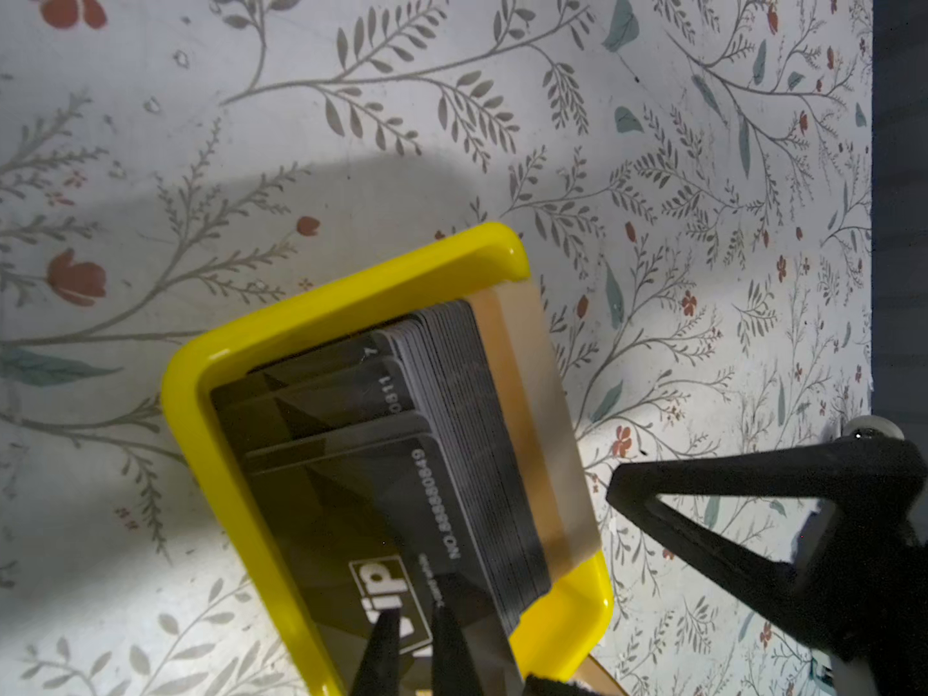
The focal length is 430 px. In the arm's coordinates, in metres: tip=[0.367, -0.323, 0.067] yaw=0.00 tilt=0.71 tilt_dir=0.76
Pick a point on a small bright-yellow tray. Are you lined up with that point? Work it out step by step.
Small bright-yellow tray: at (476, 259)
Where the gripper would land if it went straight down: (369, 599)
Gap right in the picture ≈ 0.026 m
Gap up in the picture ≈ 0.083 m
Picture right, in the arm's axes = (cos(yaw), sin(yaw)) = (cos(0.00), sin(0.00)) = (1.000, 0.000)
Picture up, in the arm's axes = (-sin(yaw), cos(yaw)) = (0.000, 1.000)
Move = gap right * picture right + gap up * picture up = 0.026 * (1.000, 0.000) + 0.083 * (0.000, 1.000) = (0.026, 0.083) m
Goal = tip + move = (0.367, -0.323) + (0.026, 0.083) = (0.393, -0.240) m
Distance to move = sqrt(0.026^2 + 0.083^2) = 0.087 m
Lined up (within 0.02 m)? 0.087 >= 0.02, so no
